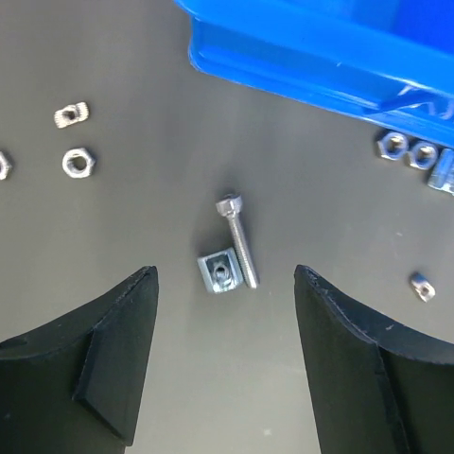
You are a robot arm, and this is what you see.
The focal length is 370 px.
Question: An arrow drawn on the photo from the small nut @ column 78, row 161 to the screw @ column 229, row 207 points which way horizontally, left or right?
Answer: Right.

Question: Tapping the small nut @ column 78, row 161 on its left side as the camera sees it: will that move the small nut @ column 78, row 161 away from the screw @ column 229, row 207?
Answer: No.

